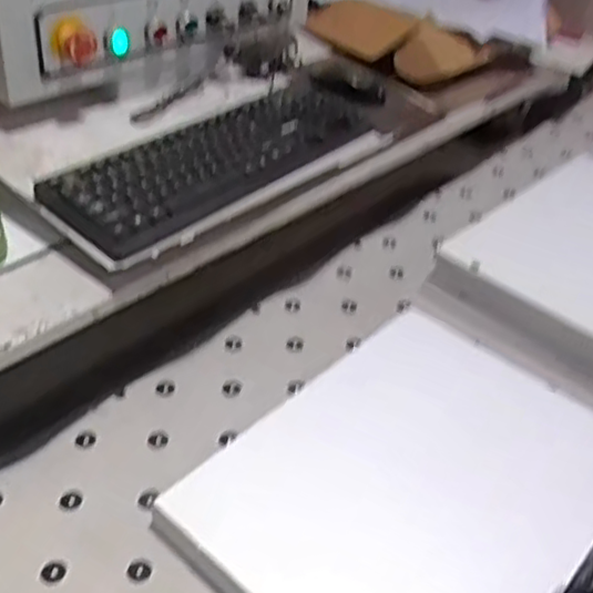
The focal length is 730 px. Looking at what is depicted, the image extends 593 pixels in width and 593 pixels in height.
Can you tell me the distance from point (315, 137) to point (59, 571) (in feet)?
1.866

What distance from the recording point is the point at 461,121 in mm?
1095

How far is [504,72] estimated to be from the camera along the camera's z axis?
115.4 centimetres

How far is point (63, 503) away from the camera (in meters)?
0.667

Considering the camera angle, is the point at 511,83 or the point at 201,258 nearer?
the point at 201,258

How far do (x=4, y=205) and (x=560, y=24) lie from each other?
95.8 centimetres

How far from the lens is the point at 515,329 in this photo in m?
0.853

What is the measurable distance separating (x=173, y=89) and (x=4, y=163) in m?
0.268

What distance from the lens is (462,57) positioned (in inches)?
42.86

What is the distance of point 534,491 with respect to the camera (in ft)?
2.488

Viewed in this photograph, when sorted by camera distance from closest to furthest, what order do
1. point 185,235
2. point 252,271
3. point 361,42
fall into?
point 185,235 → point 361,42 → point 252,271

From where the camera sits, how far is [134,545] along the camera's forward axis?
0.641 m

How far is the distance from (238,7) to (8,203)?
0.411 metres

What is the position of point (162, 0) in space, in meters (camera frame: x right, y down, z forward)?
(-0.160, -0.354, 0.874)

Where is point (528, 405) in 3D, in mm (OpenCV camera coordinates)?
(243, 114, 762)

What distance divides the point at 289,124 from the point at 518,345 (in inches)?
15.46

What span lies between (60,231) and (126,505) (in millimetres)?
279

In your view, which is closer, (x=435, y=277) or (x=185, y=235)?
(x=185, y=235)

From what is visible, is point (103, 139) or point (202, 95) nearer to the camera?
point (103, 139)

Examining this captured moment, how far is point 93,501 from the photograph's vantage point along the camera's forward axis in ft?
2.204

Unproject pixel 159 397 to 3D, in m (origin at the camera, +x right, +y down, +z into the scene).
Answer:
(-0.145, 0.106, 0.778)

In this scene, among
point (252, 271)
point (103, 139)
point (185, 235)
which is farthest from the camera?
point (252, 271)

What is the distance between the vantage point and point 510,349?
2.820 ft
